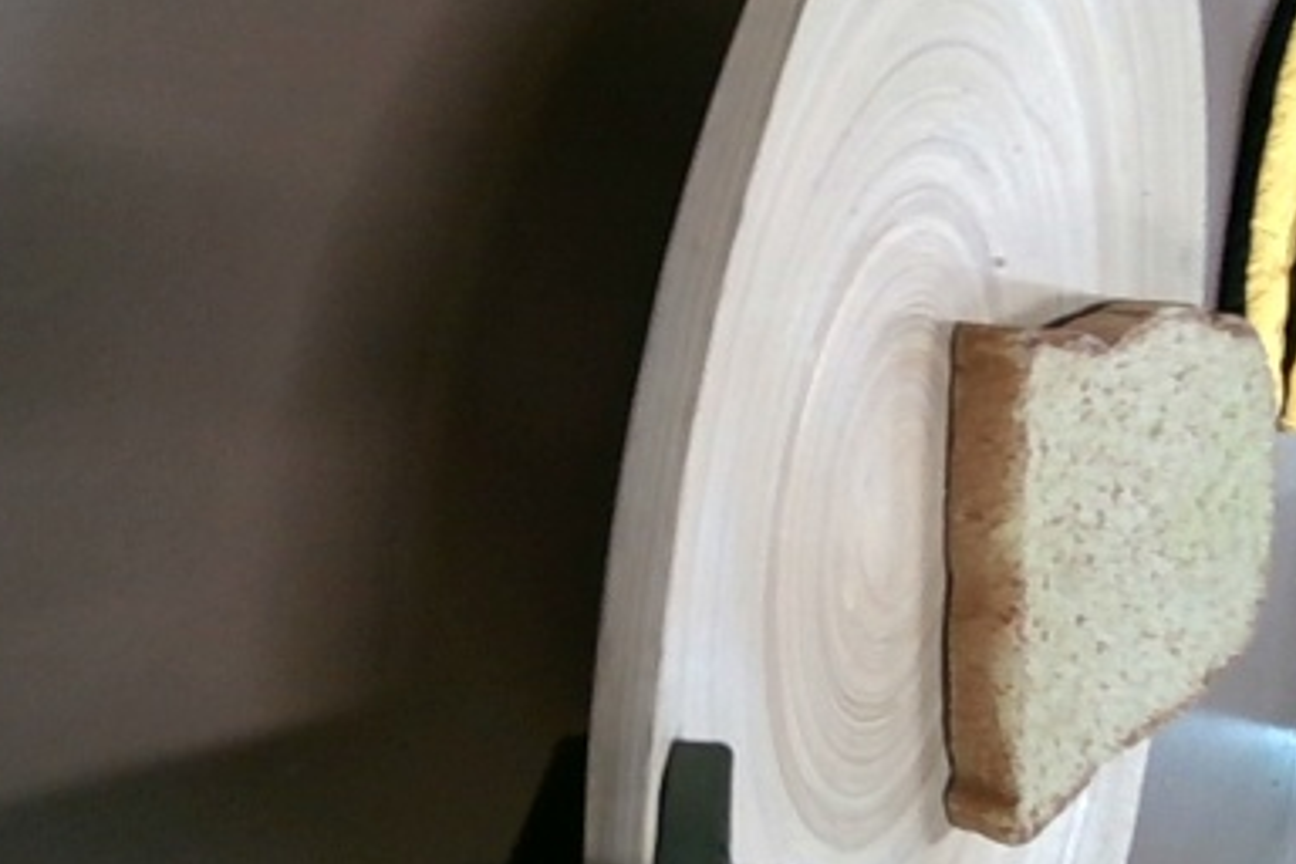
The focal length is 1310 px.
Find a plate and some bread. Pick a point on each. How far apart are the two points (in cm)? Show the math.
Plate: at (977, 224), depth: about 27.5 cm
Bread: at (1112, 561), depth: about 31.1 cm
Offset in the image plane: about 8.6 cm
Depth offset = 31.1 - 27.5 = 3.6 cm
Straight-line distance = sqrt(offset in the image plane^2 + depth offset^2) = sqrt(8.6^2 + 3.6^2) = 9.3 cm
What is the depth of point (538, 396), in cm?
19.7
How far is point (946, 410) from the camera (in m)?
0.282
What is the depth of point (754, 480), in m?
0.211
